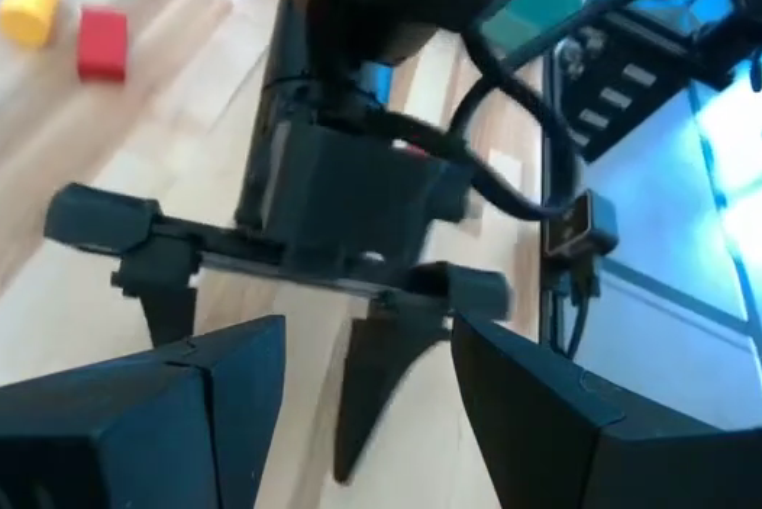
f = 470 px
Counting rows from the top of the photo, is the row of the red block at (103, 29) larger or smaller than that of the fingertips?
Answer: Smaller
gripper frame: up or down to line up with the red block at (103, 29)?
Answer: Up
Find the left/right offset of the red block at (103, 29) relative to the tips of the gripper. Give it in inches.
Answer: Left by 6.8 in
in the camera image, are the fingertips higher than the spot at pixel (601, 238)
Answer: No
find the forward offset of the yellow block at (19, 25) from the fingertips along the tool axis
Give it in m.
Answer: 0.255 m
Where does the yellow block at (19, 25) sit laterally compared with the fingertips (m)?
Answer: Left by 0.221 m
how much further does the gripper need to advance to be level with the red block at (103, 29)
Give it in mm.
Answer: 278 mm
